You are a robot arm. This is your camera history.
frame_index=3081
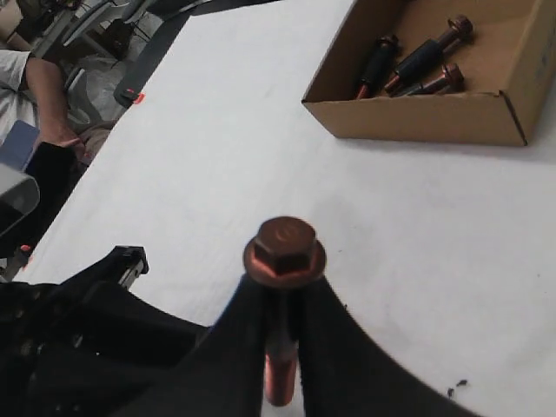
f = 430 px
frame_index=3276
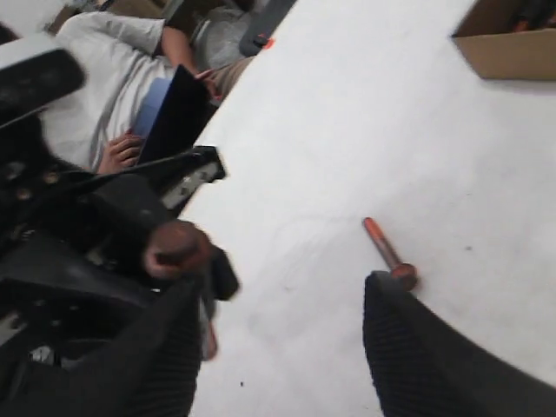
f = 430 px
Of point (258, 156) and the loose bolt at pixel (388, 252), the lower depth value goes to the loose bolt at pixel (388, 252).
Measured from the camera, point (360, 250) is 32.6 centimeters away.
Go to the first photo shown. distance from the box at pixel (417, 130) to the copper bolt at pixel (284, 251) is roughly 21.7 centimeters
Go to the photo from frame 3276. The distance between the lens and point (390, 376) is 8.0 centimeters.
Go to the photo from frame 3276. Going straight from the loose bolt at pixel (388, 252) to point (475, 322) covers 7.1 centimeters.
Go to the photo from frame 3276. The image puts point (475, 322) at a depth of 23.9 centimeters.
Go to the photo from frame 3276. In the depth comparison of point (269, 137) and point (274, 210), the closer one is point (274, 210).
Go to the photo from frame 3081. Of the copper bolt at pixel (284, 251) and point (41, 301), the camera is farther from point (41, 301).
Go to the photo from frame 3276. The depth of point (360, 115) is 41.5 centimeters.
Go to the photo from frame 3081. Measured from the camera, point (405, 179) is 29.3 centimeters away.
